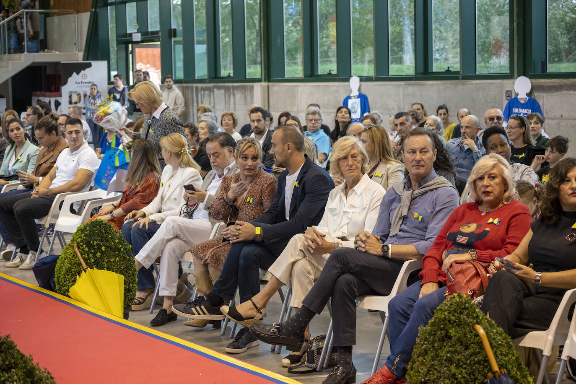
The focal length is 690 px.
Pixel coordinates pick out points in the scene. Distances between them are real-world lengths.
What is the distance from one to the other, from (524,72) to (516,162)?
4.95 meters

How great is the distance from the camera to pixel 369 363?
4.09 meters

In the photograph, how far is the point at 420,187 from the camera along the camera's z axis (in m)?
4.02

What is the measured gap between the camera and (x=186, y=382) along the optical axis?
2924 millimetres

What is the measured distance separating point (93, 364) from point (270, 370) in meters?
1.21

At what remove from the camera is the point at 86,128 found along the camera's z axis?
1160 cm

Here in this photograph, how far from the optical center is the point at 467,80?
35.2 ft

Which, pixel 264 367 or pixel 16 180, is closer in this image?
pixel 264 367

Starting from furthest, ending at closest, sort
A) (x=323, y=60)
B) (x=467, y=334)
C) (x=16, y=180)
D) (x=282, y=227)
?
(x=323, y=60), (x=16, y=180), (x=282, y=227), (x=467, y=334)

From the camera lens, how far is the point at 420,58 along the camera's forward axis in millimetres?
11562

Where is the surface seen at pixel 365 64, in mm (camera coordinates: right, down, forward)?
(1425, -2340, 12609)

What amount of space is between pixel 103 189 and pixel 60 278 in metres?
2.69

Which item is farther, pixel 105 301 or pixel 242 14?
pixel 242 14

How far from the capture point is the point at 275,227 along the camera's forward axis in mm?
4523

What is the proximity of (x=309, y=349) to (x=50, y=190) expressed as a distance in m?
4.04

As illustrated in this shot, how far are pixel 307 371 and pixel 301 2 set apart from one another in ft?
35.9

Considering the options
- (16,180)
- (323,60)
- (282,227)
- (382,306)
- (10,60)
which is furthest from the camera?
(10,60)

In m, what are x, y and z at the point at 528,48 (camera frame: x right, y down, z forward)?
(3.42, -2.05, 9.80)

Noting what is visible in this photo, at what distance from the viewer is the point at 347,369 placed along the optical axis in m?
3.65

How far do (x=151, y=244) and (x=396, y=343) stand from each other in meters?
2.50

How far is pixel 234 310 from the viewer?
426 centimetres

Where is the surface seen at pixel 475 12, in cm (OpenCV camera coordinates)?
(289, -277, 1064)

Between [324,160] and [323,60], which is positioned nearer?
[324,160]
